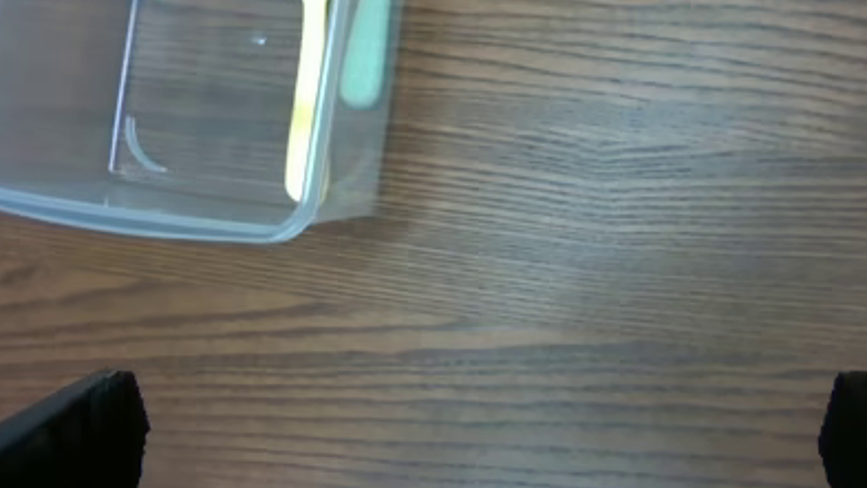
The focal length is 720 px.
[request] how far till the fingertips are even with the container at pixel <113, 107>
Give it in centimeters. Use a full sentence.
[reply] The approach-axis offset between the TCP and the container at pixel <113, 107> is 30.1 cm.
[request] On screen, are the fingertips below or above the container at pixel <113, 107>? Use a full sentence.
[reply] The fingertips appear below the container at pixel <113, 107> in the shot.
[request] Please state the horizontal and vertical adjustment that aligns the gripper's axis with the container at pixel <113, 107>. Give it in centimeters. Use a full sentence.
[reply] Aligning the claw with the container at pixel <113, 107> in the tool frame takes 20.4 cm to the left and 7.2 cm down.
